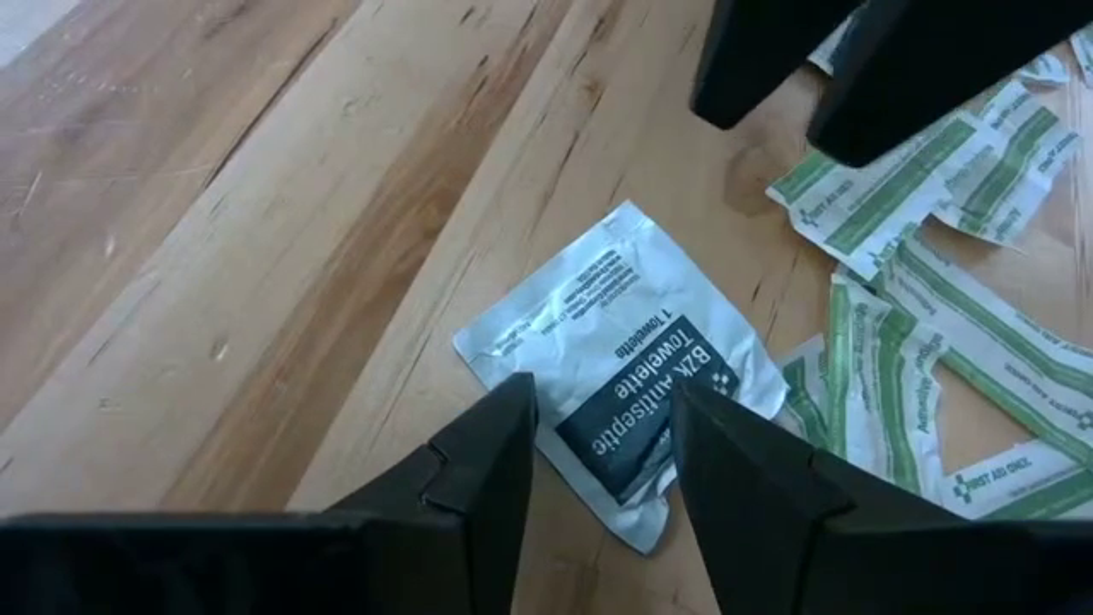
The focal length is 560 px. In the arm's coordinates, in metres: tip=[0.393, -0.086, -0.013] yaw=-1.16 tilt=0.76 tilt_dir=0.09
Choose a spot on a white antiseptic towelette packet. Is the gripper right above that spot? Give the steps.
White antiseptic towelette packet: pixel (610, 385)
Spot straight below the gripper: (600, 408)
Gap right in the picture ≈ -0.001 m
Gap up in the picture ≈ 0.003 m
Picture right, in the arm's axes = (cos(yaw), sin(yaw)) = (cos(-1.16), sin(-1.16)) = (0.399, -0.917)
Picture up, in the arm's axes = (-sin(yaw), cos(yaw)) = (0.917, 0.399)
Move = gap right × picture right + gap up × picture up = -0.001 × (0.399, -0.917) + 0.003 × (0.917, 0.399) = (0.002, 0.002) m
New position = tip + move = (0.393, -0.086) + (0.002, 0.002) = (0.395, -0.084) m
Length of the move = √(0.002² + 0.002²) = 0.003 m
Lined up (within 0.02 m)? 0.003 < 0.02, so yes
